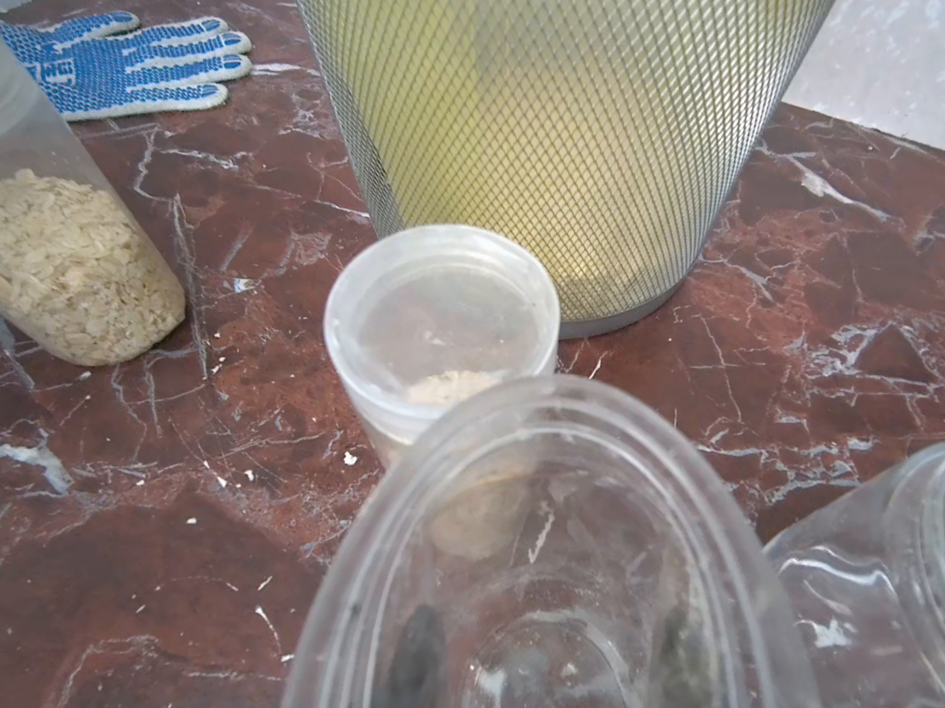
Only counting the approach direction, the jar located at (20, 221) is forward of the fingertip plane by 11.0 centimeters.
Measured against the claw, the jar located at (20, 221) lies left.
